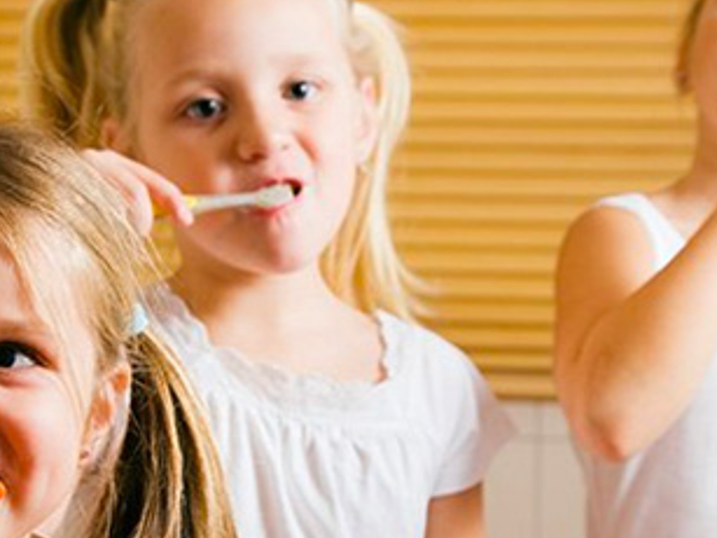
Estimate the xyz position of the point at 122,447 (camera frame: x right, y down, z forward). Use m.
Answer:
(-0.13, 0.10, 1.07)

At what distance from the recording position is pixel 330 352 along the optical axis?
1.29 m

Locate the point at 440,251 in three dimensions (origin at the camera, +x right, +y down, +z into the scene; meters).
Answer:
(0.10, -0.02, 2.39)

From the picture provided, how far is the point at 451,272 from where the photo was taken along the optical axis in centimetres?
239

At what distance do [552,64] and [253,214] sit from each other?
1194 millimetres

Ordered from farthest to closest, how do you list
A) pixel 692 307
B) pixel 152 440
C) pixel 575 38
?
pixel 575 38 → pixel 692 307 → pixel 152 440

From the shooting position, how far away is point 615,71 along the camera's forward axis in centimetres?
235

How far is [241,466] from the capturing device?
1211 mm

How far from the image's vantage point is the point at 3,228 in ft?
3.02

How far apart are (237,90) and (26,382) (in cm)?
39

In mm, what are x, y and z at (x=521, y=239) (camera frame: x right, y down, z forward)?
(199, -36, 2384)

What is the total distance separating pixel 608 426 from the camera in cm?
127

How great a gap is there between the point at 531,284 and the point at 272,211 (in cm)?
121

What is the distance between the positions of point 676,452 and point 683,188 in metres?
0.21

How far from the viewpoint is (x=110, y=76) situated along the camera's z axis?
136cm

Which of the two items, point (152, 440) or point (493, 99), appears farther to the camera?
point (493, 99)

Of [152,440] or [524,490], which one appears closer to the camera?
[152,440]

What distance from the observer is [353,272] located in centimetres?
143

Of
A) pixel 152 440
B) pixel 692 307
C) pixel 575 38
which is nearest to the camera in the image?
pixel 152 440

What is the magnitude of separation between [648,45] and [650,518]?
1090 millimetres

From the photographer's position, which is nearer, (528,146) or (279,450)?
(279,450)

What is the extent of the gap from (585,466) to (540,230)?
96 centimetres

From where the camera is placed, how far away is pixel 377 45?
140 cm
